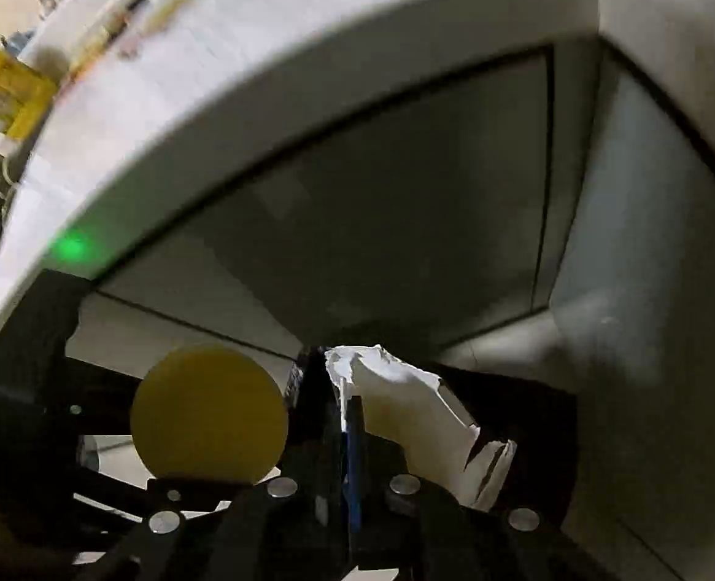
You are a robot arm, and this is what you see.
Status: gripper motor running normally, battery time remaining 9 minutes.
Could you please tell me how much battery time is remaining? 9 minutes.
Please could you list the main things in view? A black gripper, a torn white piece, a round yellowish disc, a pale curved edge, grey panels, a green glow and some blurry colourful items.
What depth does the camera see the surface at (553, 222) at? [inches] 14.0 inches
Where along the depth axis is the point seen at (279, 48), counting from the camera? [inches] 5.4 inches
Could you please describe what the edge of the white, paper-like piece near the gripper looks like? Its edge is ragged and uneven, as if it has been torn.
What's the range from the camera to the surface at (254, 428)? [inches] 6.4 inches
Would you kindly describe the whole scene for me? A dark gripper is reaching into a dim area beneath a pale, curved edge, near grey panels with dark seams. A torn white piece of something is at the gripper's jaws, and a round yellowish disc is to the left. Some colourful items sit out of focus in the top left corner.
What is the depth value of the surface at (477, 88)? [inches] 7.1 inches
